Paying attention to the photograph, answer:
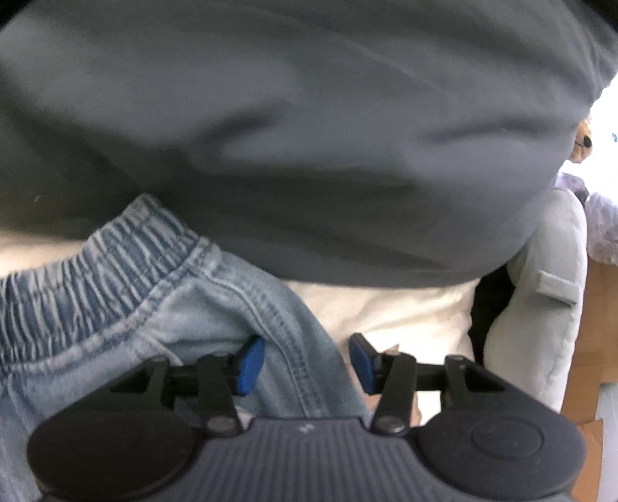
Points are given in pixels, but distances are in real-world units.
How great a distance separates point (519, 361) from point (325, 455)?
0.651 feet

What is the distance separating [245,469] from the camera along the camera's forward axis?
44 mm

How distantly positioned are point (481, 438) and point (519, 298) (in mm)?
181

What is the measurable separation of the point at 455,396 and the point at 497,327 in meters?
0.166

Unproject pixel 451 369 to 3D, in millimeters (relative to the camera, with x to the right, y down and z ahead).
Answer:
(48, 35, 83)

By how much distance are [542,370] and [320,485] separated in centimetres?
20.3

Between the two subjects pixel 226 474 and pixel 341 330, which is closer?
pixel 226 474

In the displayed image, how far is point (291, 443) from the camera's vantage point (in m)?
0.053

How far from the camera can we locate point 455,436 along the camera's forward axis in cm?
4.9

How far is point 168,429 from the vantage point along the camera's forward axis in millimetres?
51

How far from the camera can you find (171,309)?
0.350 feet

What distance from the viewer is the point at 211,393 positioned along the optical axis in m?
0.072

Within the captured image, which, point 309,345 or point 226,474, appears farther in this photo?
point 309,345

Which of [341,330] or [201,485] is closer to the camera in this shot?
[201,485]

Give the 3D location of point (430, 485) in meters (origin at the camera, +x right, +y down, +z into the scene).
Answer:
(0.023, 0.042, 0.038)

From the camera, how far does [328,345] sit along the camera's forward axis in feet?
0.406

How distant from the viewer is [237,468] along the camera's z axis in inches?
1.75
